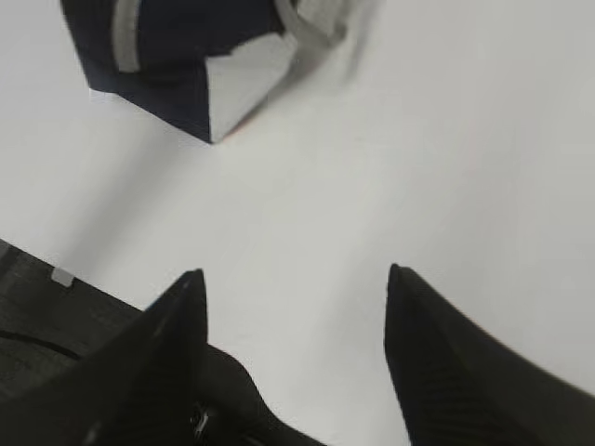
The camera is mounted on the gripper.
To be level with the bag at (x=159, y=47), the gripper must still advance 242mm.
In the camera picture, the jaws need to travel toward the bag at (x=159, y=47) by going up.
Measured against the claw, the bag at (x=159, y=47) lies left.
